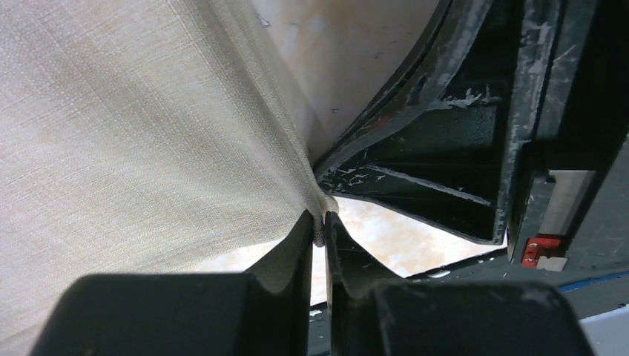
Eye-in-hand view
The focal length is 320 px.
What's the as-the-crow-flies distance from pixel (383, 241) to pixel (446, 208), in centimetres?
Around 7.5 centimetres.
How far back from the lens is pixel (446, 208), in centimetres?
Around 12.5 centimetres.
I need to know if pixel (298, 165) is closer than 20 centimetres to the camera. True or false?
True.
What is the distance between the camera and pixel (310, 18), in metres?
Around 0.118 metres.
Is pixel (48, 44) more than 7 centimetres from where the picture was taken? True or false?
True.
